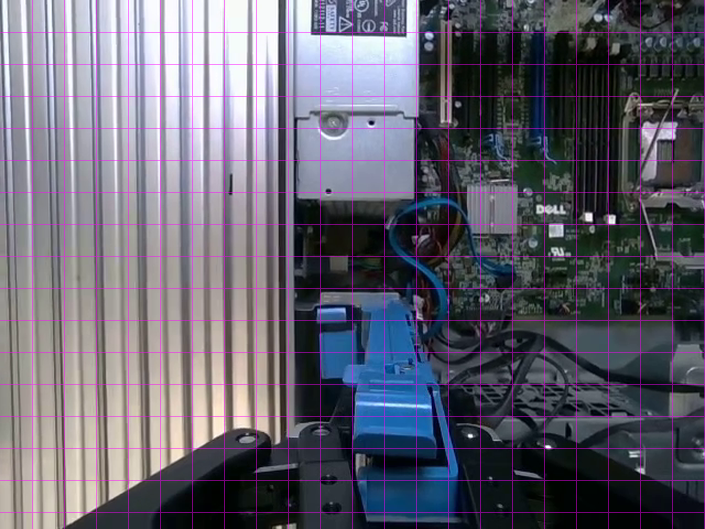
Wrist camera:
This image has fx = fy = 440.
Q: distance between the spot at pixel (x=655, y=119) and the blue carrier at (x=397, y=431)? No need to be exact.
16 in.
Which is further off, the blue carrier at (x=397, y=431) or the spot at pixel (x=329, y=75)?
The spot at pixel (x=329, y=75).
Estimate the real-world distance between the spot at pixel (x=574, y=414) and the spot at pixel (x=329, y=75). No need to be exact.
11 in.
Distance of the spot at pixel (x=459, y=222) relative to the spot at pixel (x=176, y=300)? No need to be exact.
10 in.
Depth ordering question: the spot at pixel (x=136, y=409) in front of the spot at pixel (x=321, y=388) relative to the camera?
No.
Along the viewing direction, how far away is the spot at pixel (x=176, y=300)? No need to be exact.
15 in.
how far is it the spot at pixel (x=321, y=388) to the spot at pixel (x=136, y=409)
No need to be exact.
9 in.
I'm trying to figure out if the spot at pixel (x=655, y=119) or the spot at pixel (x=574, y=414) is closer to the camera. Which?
The spot at pixel (x=574, y=414).
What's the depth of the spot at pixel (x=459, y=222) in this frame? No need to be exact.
12 in.
